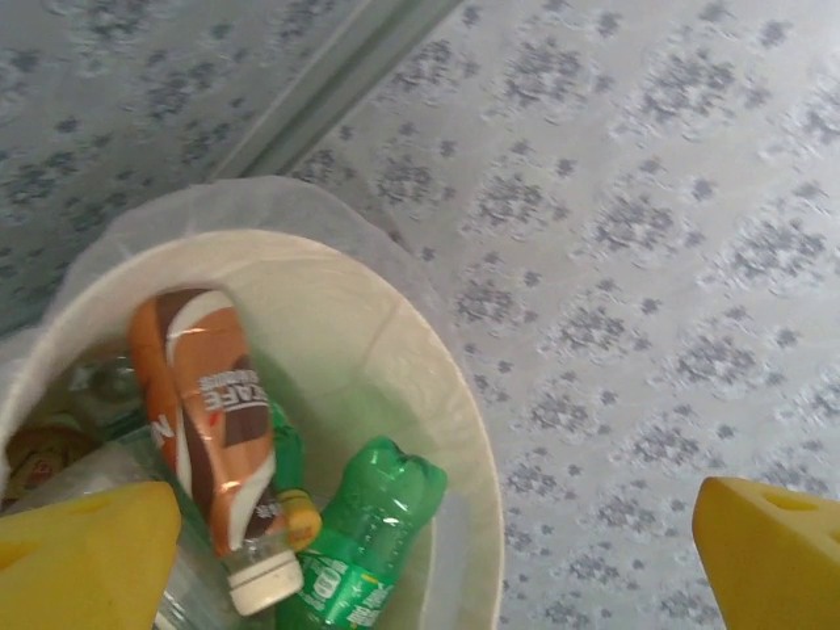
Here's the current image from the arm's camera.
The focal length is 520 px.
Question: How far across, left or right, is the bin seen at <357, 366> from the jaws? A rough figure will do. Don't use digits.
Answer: left: five centimetres

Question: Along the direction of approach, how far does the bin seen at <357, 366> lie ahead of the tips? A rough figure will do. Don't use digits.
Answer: twenty-five centimetres

